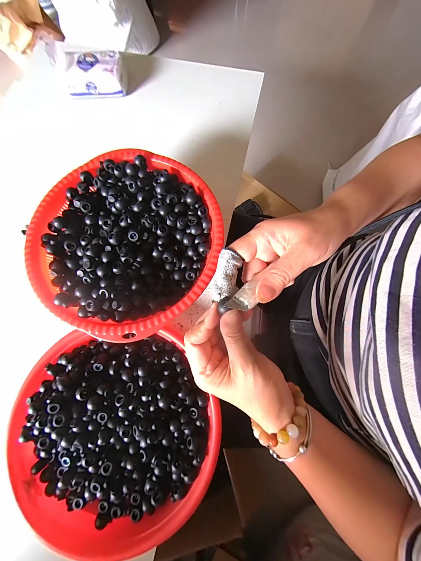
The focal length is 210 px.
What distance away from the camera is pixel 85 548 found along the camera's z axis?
22.1cm

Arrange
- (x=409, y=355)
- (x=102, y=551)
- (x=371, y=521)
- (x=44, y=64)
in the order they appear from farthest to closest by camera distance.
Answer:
(x=44, y=64) > (x=102, y=551) > (x=371, y=521) > (x=409, y=355)

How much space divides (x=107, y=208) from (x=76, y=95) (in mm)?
331

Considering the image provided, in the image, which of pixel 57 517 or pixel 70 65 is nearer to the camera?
pixel 57 517

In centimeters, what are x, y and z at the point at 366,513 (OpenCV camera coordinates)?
(14.1, 21.2, 18.8)

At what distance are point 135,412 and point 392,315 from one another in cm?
28.3

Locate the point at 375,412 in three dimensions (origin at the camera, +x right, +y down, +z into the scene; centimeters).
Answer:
(13.0, 10.4, 16.4)

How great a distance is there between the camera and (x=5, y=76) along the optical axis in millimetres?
1158

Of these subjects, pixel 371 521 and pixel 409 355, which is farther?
pixel 371 521

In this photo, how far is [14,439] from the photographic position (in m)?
0.246

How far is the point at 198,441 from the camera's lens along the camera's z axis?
0.815 ft

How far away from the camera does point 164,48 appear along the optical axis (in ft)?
3.866

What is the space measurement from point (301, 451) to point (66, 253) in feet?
1.093

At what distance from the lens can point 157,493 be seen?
24.2 centimetres

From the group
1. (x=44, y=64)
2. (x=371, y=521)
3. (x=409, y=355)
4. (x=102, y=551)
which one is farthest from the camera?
(x=44, y=64)

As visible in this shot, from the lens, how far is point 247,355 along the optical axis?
7.03 inches

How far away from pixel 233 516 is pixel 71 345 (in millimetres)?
579

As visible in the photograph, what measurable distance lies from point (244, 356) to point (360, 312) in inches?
5.68

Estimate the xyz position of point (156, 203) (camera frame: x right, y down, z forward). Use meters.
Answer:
(-0.069, -0.097, 0.263)

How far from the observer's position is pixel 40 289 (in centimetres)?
23.8

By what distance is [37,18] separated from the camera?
3.377 ft

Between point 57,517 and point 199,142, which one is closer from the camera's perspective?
point 57,517

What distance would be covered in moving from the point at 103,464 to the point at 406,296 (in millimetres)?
347
